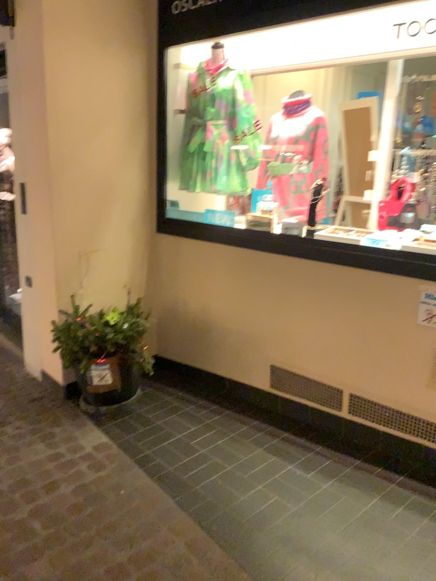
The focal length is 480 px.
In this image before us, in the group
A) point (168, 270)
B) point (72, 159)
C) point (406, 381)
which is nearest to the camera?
point (406, 381)

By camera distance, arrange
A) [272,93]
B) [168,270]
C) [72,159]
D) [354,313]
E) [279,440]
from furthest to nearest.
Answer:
1. [272,93]
2. [168,270]
3. [72,159]
4. [279,440]
5. [354,313]

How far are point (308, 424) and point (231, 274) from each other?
0.93m

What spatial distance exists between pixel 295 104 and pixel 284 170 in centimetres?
43

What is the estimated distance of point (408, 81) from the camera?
287 cm

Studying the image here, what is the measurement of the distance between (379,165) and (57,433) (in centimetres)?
246

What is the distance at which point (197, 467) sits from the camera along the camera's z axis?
7.58 feet

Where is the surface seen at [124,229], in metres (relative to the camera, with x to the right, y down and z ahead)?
(-0.61, -0.36, 3.18)

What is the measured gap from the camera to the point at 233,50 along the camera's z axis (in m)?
3.23

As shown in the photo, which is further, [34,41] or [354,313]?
[34,41]

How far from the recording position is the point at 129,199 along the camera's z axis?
10.4 feet

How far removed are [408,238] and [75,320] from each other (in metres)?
1.94

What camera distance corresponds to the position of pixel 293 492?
2084 millimetres

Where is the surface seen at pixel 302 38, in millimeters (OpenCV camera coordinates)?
(515, -1491, 2939)

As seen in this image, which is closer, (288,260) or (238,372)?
(288,260)

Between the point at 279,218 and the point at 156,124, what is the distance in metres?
0.99

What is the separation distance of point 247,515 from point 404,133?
7.44ft

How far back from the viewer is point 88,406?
2.92m

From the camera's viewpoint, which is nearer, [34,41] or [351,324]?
[351,324]

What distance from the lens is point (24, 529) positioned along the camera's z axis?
1.95 m

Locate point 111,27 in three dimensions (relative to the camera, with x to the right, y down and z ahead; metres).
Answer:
(-0.63, -1.52, 2.86)

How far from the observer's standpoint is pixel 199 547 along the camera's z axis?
181 centimetres

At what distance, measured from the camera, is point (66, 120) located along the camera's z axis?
110 inches
